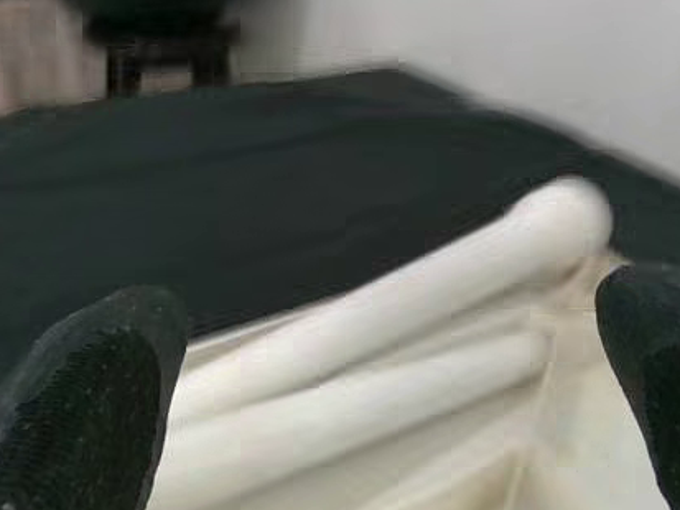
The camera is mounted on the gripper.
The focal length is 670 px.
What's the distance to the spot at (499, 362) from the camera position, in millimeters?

353

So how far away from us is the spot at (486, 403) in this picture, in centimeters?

33.2

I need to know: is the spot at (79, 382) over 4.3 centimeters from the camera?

yes

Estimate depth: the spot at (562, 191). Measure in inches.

16.2

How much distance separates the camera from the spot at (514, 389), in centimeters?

34.5

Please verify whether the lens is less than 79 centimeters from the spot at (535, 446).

yes

